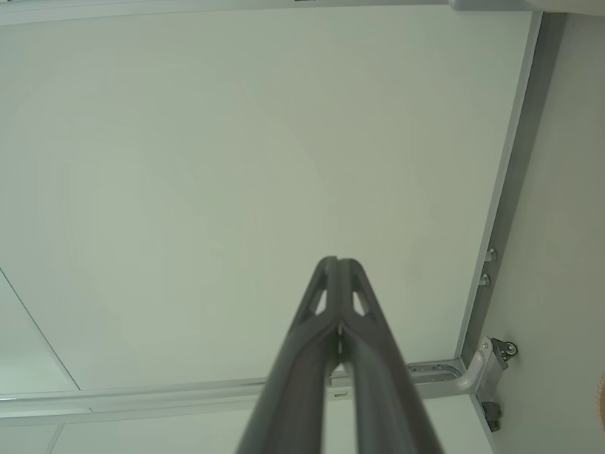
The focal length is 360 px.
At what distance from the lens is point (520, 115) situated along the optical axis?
77.3 centimetres

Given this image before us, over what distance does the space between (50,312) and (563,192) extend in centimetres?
123.9

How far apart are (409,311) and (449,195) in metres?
0.357

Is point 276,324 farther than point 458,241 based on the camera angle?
Yes

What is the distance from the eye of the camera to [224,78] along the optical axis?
2.247ft

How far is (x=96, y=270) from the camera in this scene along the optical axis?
902 millimetres

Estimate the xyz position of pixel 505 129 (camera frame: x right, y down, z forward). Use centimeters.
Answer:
(42.1, -20.3, 72.5)

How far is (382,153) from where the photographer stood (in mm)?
754

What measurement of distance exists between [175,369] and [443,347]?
805mm

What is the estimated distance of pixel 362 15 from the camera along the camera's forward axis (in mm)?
630

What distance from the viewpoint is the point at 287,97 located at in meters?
0.701

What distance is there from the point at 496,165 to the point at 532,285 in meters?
0.289

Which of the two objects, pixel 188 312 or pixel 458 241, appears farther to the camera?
pixel 188 312

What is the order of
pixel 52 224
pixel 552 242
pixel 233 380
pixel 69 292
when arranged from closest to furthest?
1. pixel 552 242
2. pixel 52 224
3. pixel 69 292
4. pixel 233 380

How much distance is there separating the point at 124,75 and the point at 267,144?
0.927 ft

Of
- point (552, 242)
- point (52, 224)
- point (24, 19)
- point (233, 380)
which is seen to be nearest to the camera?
point (24, 19)

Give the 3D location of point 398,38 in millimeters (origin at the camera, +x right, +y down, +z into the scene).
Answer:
(173, -339, 647)

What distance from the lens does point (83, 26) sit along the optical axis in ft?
2.113

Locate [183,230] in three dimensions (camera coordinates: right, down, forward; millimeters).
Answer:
(-269, 8, 844)

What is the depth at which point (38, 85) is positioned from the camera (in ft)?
2.263

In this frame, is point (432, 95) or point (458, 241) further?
point (458, 241)

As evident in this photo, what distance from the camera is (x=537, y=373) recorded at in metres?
0.786

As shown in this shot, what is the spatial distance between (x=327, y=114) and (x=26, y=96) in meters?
0.564
